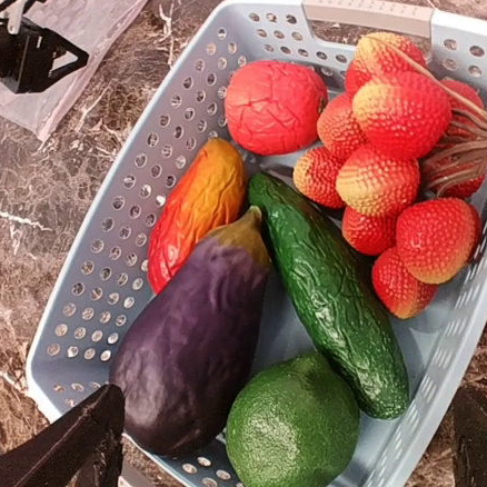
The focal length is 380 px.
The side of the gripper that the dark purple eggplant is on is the left.
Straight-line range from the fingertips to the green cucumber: 0.101 metres.
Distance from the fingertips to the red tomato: 0.176 metres.
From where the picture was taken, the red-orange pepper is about 0.227 metres away.
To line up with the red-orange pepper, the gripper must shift left.
